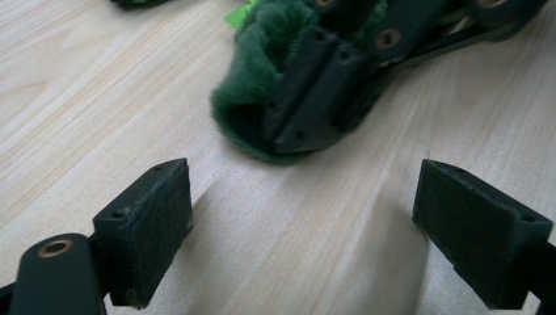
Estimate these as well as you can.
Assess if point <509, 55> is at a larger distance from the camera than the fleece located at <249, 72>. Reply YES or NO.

YES

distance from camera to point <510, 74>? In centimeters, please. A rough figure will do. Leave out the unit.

14

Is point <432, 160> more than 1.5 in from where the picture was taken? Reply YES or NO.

YES

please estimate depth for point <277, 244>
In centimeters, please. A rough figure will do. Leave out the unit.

10

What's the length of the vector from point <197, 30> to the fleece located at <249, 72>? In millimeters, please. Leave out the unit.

73

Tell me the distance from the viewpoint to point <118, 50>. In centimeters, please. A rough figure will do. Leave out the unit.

14

